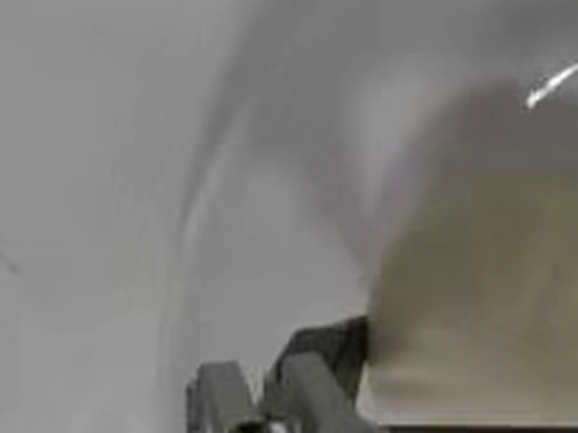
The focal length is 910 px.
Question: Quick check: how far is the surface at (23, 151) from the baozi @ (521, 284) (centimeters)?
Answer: 14.7cm

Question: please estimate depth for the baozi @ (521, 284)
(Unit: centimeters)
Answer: 22.3cm

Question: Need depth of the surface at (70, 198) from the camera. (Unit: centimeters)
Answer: 27.9cm

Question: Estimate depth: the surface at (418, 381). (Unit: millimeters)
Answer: 228mm

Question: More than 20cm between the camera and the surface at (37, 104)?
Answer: Yes

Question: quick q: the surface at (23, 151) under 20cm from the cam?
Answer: No

